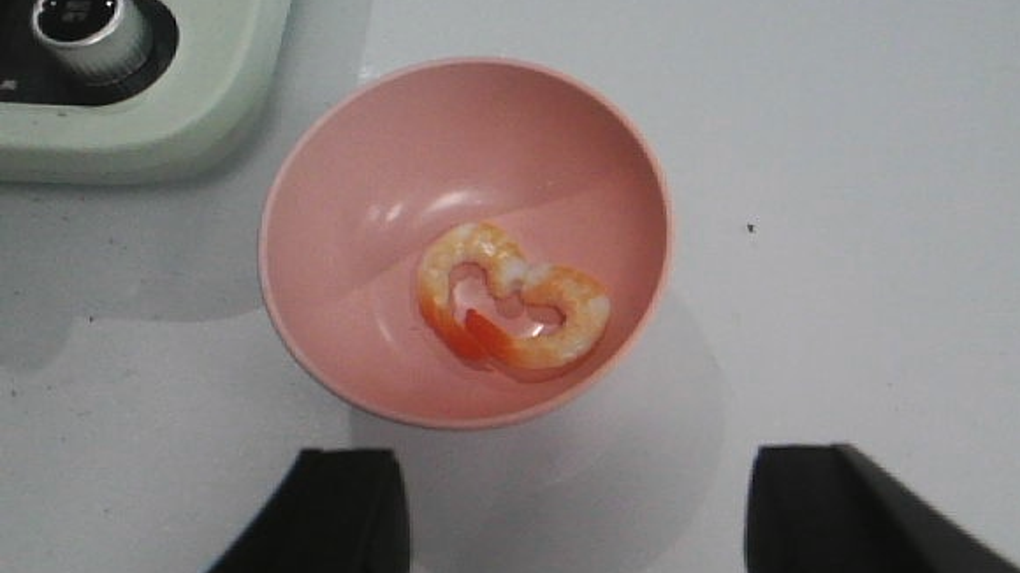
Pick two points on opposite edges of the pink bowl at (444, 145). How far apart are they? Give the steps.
True size ~ 13.2 cm
Edge pixels: (261, 243), (670, 243)
Size in pixels = 670 - 261 = 409 px
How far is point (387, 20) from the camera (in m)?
0.391
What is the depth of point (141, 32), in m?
0.304
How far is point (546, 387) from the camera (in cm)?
30.1
